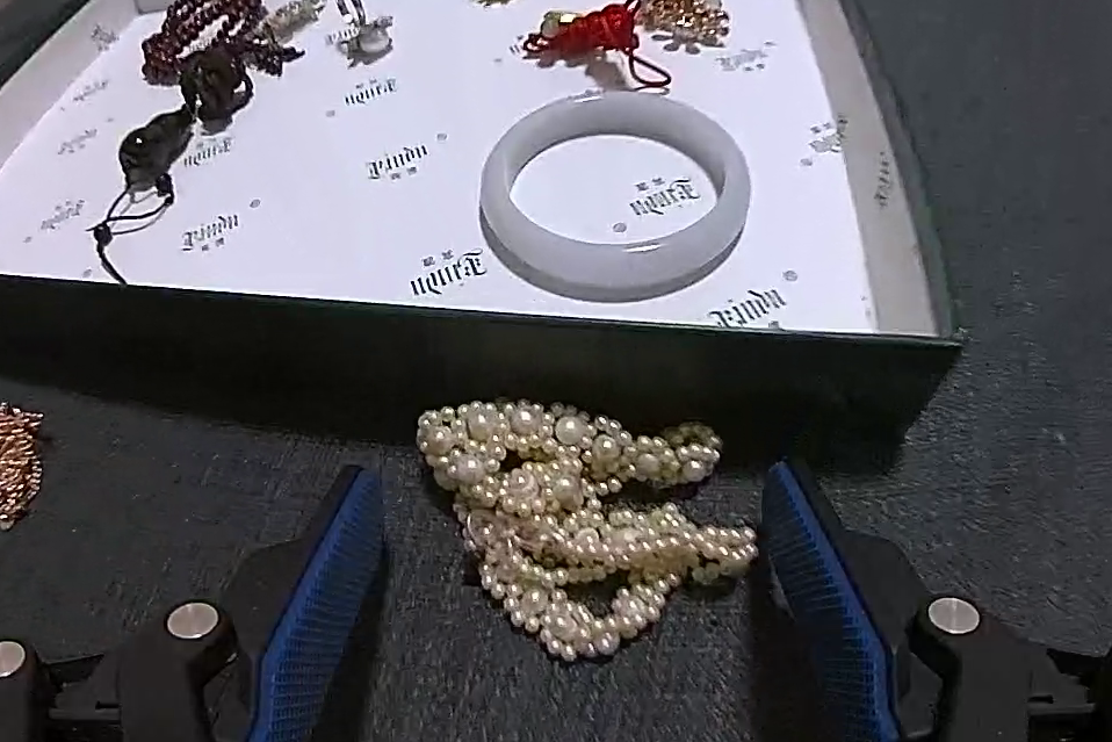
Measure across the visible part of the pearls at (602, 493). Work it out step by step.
Physical size ≈ 5.0 cm
Endpoints: (470, 555), (720, 440)
Size in pixels = √((720 − 470)² + (555 − 440)²) = 275 px
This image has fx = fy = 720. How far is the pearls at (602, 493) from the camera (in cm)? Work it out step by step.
Distance from the camera = focal length × physical size / size in pixels = 720 × 5.0 / 275 = 13.1 cm
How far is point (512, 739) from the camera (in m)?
0.104
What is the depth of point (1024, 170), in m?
0.193
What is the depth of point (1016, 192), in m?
0.186
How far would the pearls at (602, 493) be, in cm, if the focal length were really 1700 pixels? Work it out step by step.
Distance from the camera = focal length × physical size / size in pixels = 1700 × 5.0 / 275 = 30.9 cm
